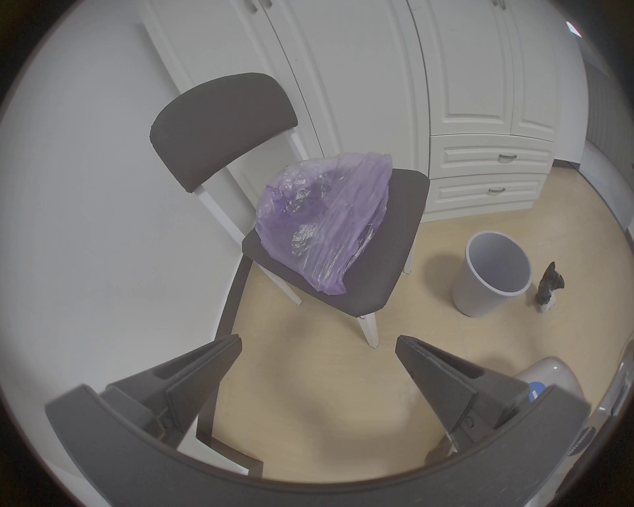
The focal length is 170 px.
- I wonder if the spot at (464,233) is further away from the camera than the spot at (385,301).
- yes
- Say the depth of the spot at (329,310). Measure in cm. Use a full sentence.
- The distance from the camera to the spot at (329,310) comes out to 69.2cm.
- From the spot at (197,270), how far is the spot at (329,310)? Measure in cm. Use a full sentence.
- The spot at (329,310) lies at a distance from the spot at (197,270) of about 60.6cm.
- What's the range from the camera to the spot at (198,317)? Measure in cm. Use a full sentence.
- The estimated depth of the spot at (198,317) from the camera is 62.5cm.
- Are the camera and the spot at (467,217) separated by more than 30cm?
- yes
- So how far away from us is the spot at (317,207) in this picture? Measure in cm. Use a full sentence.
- From the viewpoint of this photo, the spot at (317,207) is 29.8cm away.
